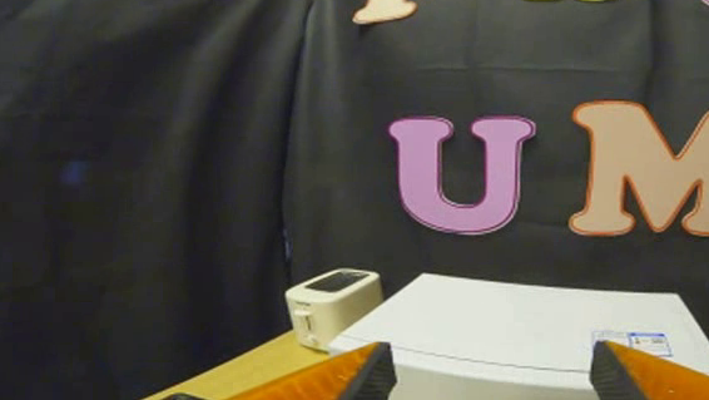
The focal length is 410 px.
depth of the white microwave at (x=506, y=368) Roughly 0.34 meters
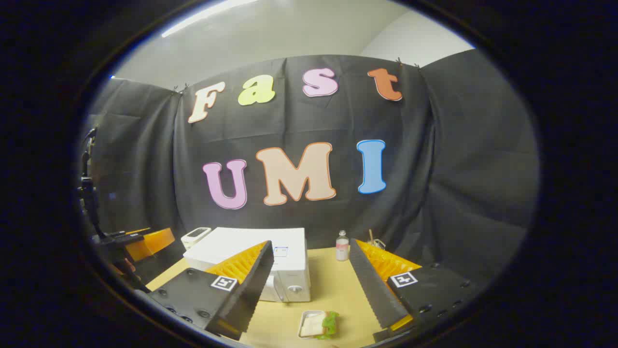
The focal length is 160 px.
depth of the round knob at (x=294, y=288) Roughly 0.35 meters
